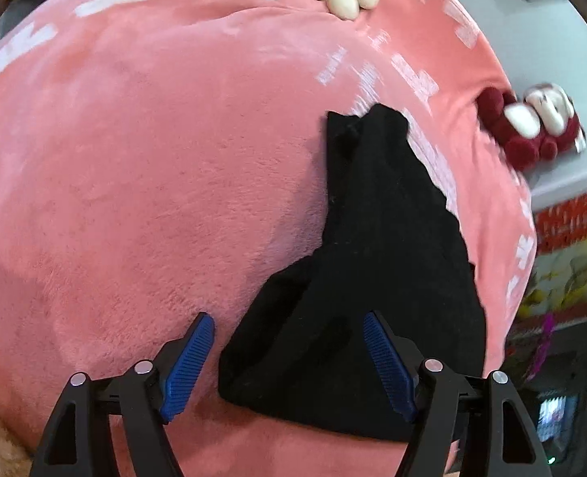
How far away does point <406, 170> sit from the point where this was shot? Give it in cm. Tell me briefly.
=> Point <406, 170> sits about 23.3 cm away.
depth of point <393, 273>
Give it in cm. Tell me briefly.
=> I'd estimate 17.9 cm.
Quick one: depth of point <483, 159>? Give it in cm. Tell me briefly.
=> I'd estimate 69.1 cm.
